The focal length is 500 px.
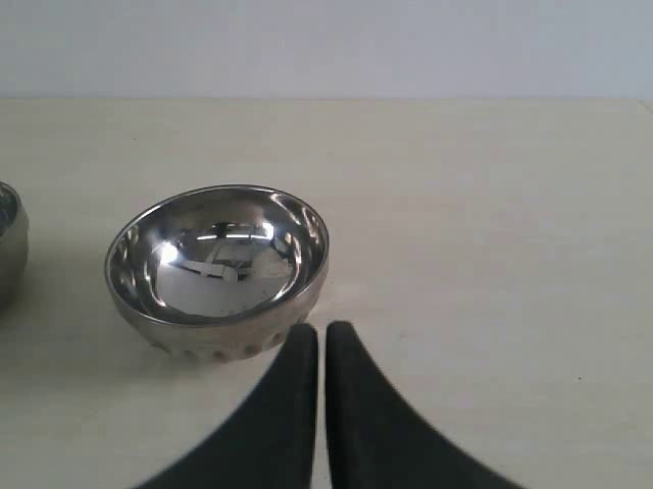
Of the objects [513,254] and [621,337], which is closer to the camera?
[621,337]

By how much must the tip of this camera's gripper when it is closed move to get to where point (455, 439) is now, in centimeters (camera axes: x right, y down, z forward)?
(7.3, 8.8, 16.3)

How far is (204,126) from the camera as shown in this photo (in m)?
0.603

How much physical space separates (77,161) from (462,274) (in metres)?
0.410

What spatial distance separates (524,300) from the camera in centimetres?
36.8

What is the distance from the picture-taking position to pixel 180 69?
0.648 metres

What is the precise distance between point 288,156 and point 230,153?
0.212 ft

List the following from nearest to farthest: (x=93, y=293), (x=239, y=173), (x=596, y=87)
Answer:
1. (x=93, y=293)
2. (x=239, y=173)
3. (x=596, y=87)

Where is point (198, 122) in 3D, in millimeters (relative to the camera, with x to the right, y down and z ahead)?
(-153, -123, 611)

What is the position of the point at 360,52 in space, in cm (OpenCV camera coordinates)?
(4.4, -21.3, 62.6)

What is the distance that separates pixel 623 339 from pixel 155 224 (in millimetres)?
324

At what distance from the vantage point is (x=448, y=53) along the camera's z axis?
62.5 cm

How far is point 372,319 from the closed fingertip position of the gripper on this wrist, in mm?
239

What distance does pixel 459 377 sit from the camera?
12.42 inches

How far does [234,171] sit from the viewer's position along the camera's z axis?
1.698ft

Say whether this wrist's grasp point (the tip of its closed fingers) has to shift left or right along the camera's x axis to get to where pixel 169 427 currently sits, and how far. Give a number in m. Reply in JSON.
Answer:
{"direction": "left", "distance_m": 0.088}

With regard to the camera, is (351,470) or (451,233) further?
(451,233)

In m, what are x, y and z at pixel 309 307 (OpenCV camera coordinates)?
(-0.009, 0.050, 0.301)

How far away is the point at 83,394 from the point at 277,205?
0.547 ft

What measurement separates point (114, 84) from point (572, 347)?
60.8 cm

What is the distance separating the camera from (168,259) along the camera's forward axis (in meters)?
0.340

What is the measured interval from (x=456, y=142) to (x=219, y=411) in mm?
396

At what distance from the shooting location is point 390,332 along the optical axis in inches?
13.55

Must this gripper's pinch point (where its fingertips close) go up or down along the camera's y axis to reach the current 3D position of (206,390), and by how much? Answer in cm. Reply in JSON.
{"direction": "down", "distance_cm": 7.0}

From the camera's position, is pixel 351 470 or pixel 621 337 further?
pixel 621 337

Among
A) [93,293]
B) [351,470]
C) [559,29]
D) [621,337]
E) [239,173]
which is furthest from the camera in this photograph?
[559,29]

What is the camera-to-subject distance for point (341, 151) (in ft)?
1.813
